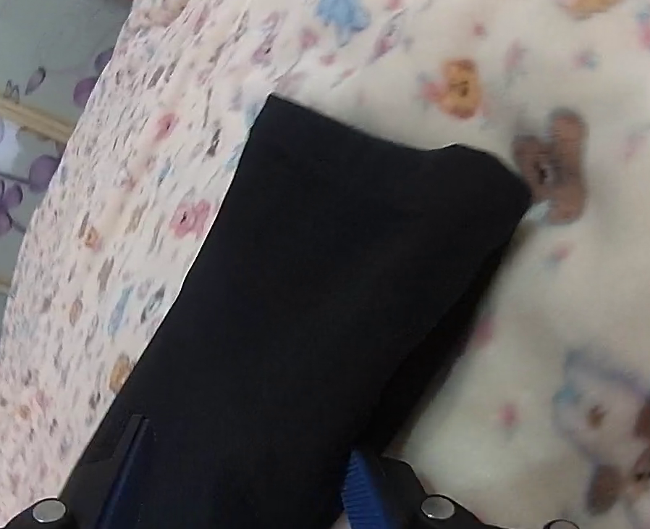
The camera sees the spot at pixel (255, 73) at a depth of 27.9 centimeters.
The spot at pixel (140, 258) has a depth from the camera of 33.7 centimeters.
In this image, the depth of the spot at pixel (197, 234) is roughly 26.4 centimeters.
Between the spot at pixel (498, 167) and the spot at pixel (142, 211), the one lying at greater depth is the spot at pixel (142, 211).
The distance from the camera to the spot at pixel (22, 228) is 184.2 centimeters.
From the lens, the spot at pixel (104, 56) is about 179.2 centimeters away.
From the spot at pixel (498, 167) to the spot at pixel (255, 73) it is 21.3 centimeters.
